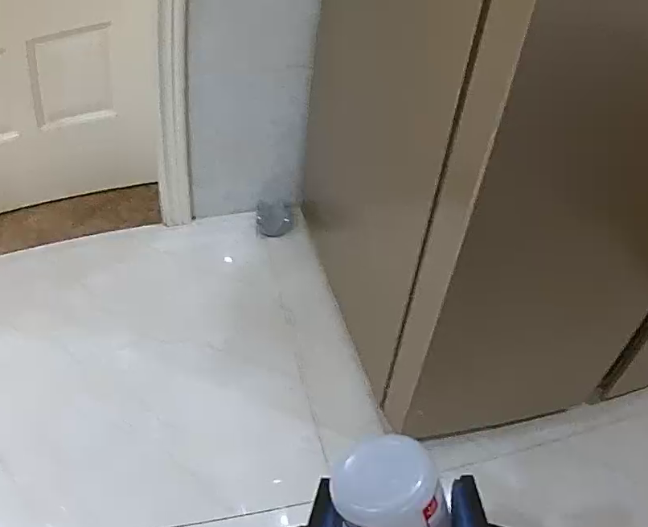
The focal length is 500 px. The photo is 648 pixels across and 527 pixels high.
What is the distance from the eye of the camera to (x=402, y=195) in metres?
0.659

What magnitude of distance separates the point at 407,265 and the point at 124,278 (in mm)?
731

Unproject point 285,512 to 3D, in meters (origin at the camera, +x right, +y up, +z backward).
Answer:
(-0.070, -0.383, -0.704)

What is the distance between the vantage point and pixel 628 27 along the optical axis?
36.8 cm

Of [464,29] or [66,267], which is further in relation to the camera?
[66,267]

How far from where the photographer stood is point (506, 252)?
54.0cm

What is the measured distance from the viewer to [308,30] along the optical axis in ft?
3.433

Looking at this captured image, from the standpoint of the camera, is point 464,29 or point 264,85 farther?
point 264,85

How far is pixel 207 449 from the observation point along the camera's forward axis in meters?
0.786

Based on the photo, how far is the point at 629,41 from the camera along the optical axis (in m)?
0.378

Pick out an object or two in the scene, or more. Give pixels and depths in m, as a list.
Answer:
- white tiled floor [27,435]: 0.770 m
- fridge [591,113]: 0.431 m
- white plastic bottle [393,516]: 0.096 m

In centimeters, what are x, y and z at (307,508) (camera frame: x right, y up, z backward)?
(-3.4, -38.1, -71.4)

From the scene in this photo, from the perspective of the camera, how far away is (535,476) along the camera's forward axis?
2.513ft

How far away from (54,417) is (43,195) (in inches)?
32.18

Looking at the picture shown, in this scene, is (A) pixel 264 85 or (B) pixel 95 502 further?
(A) pixel 264 85

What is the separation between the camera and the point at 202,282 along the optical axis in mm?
1108

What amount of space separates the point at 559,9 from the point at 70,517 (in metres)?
0.929

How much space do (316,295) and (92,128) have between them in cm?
82.1
